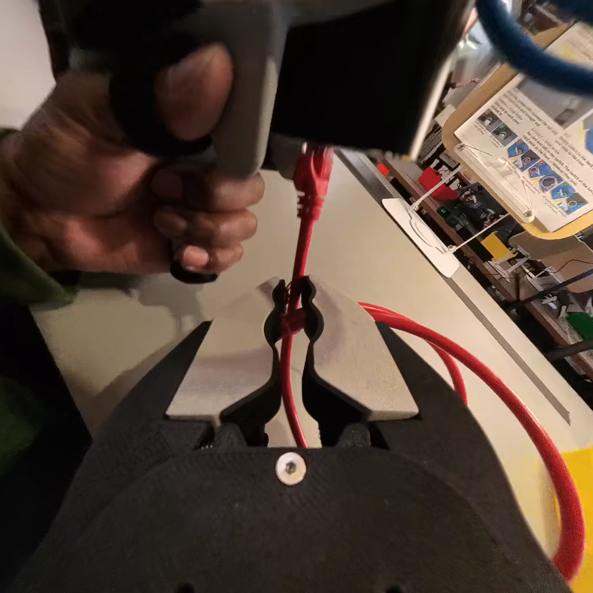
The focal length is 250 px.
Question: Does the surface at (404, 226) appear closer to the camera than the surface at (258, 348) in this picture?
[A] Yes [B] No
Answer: B

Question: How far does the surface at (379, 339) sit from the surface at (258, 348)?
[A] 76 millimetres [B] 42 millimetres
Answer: B

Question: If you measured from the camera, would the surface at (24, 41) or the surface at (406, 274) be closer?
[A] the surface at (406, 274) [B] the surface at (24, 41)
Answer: B

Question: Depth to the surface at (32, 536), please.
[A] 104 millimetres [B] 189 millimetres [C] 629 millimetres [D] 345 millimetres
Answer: A

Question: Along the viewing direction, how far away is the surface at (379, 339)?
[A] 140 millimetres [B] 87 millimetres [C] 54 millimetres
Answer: B

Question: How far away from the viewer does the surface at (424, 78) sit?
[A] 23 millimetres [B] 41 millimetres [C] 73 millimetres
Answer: C

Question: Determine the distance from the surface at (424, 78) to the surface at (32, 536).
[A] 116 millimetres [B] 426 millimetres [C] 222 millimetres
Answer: C

